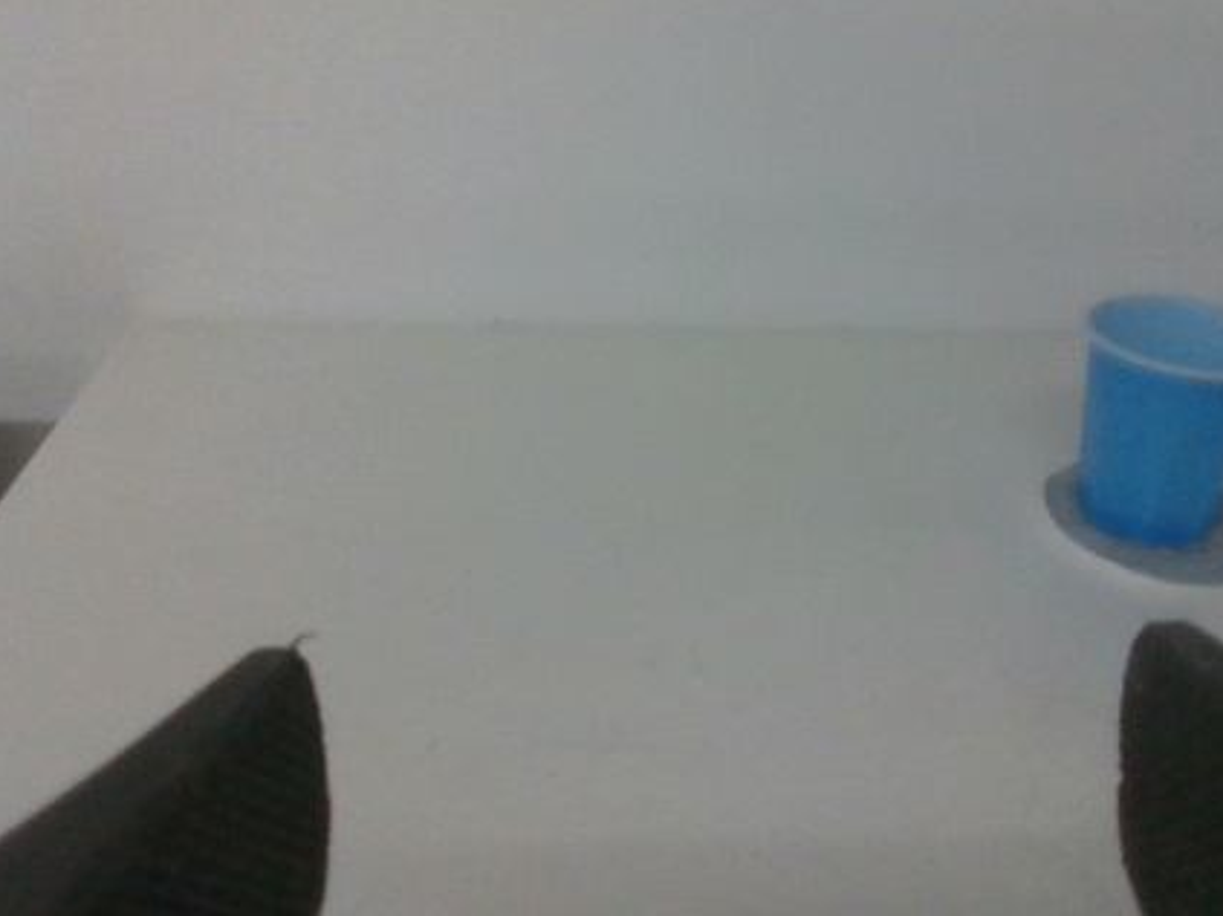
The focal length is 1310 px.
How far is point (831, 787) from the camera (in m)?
0.367
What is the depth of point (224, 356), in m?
0.601
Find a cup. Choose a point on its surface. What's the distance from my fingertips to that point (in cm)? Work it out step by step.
Where the fingertips would meet: pixel (734, 716), depth ≈ 11.9 cm
Cup: pixel (1189, 362), depth ≈ 46.8 cm
Ahead = object depth - fingertip depth = 46.8 - 11.9 = 34.9 cm
Right of the fingertips ≈ 17.3 cm
Down from the fingertips ≈ -4.3 cm
Total distance = √(ahead² + right² + down²) = √(34.9² + 17.3² + (-4.3)²) = 39.2 cm
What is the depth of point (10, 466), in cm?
62.6
